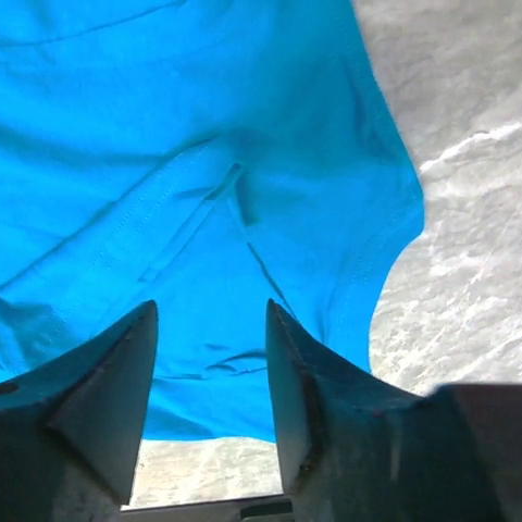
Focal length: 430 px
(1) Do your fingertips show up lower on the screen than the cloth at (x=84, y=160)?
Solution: Yes.
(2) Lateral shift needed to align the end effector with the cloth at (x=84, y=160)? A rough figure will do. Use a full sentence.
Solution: I need to move sideways to line up with the cloth, and the move is 0.06 metres to the left.
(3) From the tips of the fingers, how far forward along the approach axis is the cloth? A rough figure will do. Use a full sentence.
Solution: For the fingertips to be even with the cloth, the arm must advance 0.07 metres.
